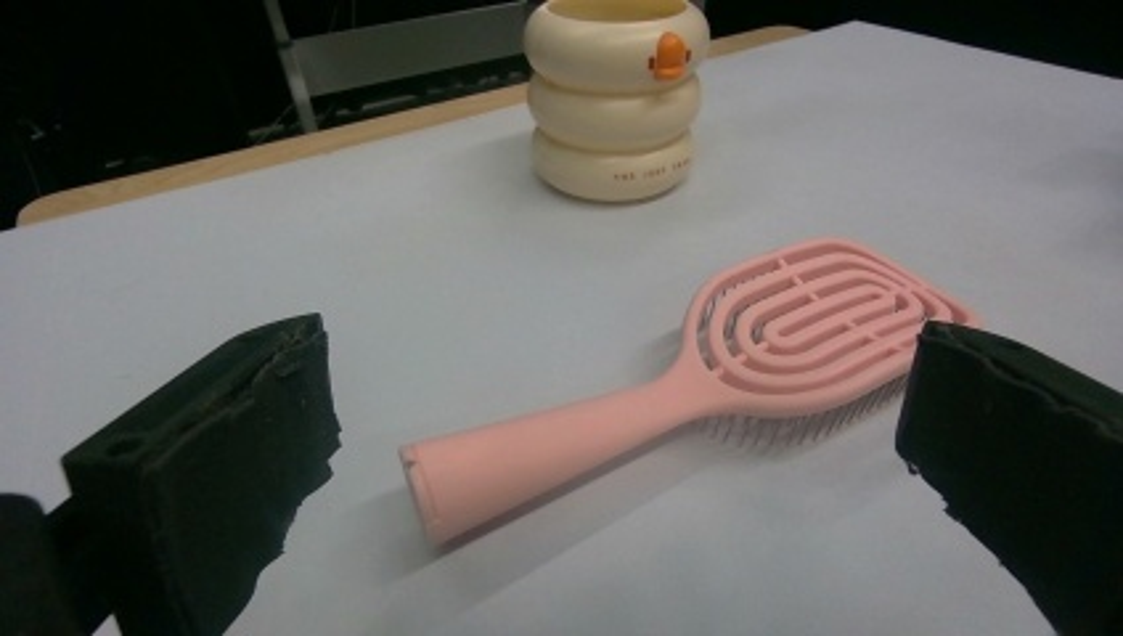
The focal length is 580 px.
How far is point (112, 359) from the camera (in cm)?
25.2
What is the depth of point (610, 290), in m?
0.282
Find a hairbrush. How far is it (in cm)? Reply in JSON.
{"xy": [806, 319], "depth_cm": 21.6}
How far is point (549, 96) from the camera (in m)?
0.318
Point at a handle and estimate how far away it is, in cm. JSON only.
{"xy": [486, 470], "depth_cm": 16.9}
